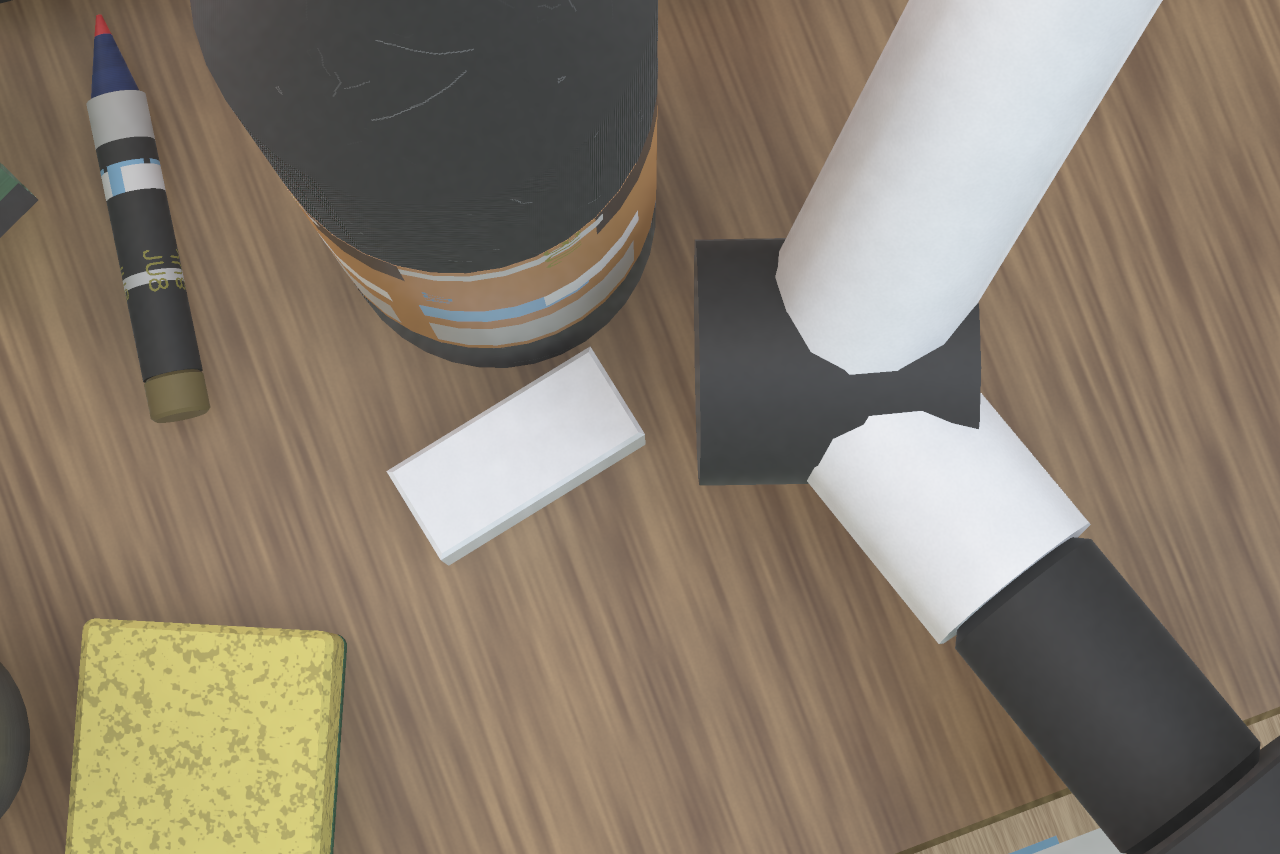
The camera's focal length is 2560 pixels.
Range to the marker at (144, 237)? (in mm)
roughly 692 millimeters
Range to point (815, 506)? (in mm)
roughly 699 millimeters
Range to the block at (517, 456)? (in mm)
roughly 672 millimeters
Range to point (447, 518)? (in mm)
roughly 670 millimeters
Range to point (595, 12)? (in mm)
roughly 459 millimeters
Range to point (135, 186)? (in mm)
roughly 693 millimeters
